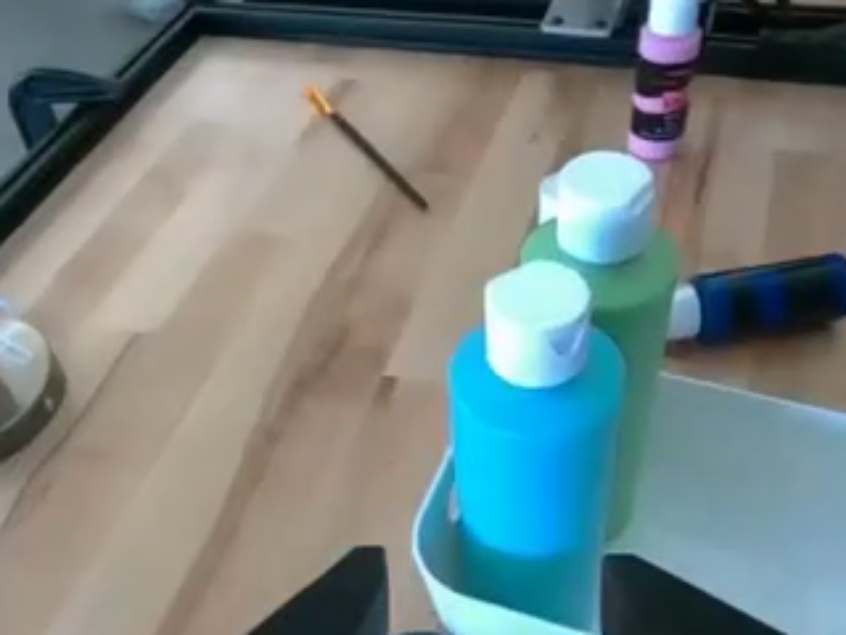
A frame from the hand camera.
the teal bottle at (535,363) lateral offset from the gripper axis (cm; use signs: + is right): 2
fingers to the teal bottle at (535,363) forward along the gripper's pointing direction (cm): 12
